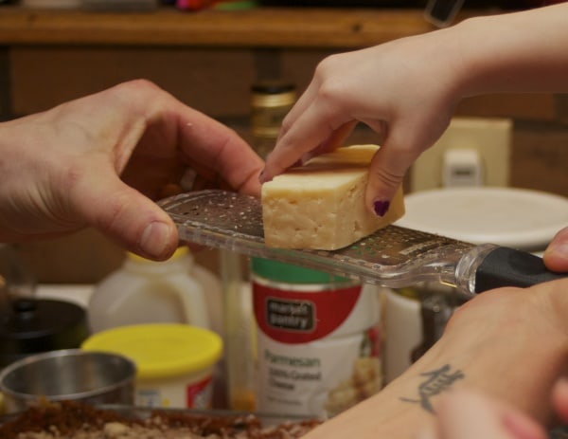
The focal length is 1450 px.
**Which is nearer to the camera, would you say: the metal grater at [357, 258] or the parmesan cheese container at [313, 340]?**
metal grater

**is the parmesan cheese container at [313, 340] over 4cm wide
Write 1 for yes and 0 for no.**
1

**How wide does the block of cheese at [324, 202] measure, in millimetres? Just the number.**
51

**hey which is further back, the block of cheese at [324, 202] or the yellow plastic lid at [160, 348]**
yellow plastic lid

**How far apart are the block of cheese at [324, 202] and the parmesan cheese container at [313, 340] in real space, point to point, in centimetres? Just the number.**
21.4

